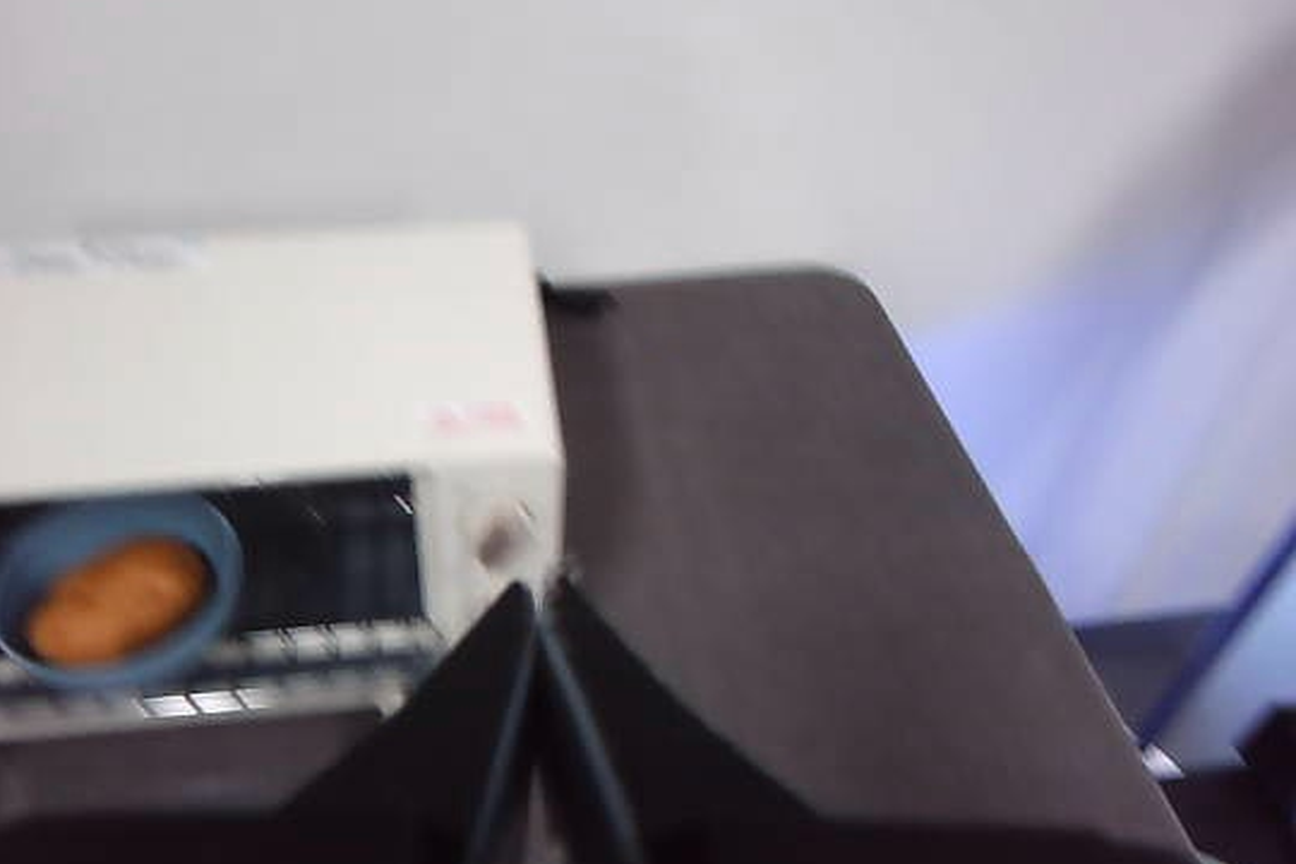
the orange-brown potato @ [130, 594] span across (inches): 2.0
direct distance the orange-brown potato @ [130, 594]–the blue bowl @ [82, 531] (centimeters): 5.6
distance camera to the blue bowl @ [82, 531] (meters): 0.565
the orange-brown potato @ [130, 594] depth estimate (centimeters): 53.3
